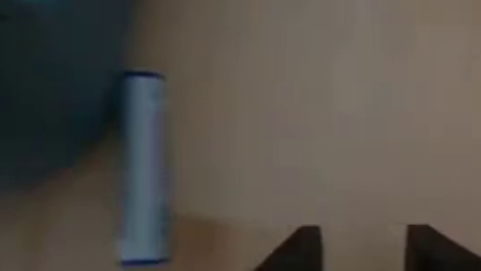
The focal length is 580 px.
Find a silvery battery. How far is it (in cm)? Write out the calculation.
Pixel: (145, 84)
Edges: (144, 72), (144, 262)
Size in pixels = 262 - 72 = 190 px
Physical size ≈ 4.3 cm
Distance = focal length · physical size / size in pixels = 580 · 4.3 / 190 = 13.1 cm
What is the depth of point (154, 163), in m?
0.130
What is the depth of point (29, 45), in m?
0.094
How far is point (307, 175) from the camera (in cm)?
13.1
